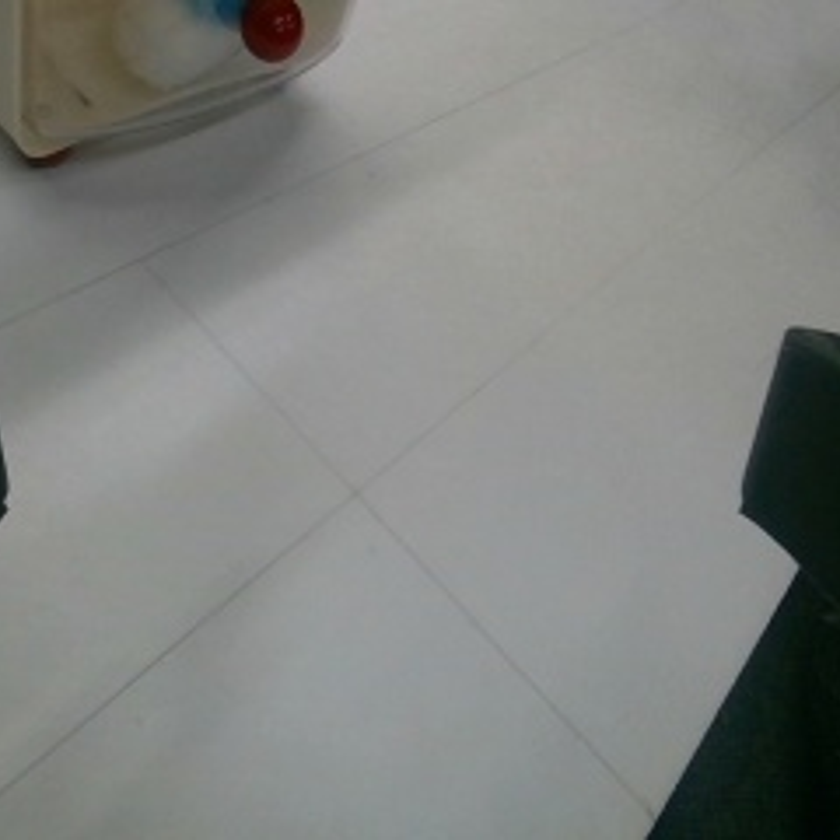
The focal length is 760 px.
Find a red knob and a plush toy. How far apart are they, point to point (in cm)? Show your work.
Red knob: at (278, 36), depth ≈ 20.0 cm
Plush toy: at (180, 36), depth ≈ 20.0 cm
Gap in the image plane ≈ 2.6 cm
Depth gap = 20.0 - 20.0 = 0.0 cm
Distance = √(gap in the image plane² + depth gap²) = √(2.6² + 0.0²) = 2.6 cm
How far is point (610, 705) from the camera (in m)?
0.193
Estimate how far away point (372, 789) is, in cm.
16.6
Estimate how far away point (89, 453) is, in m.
0.185
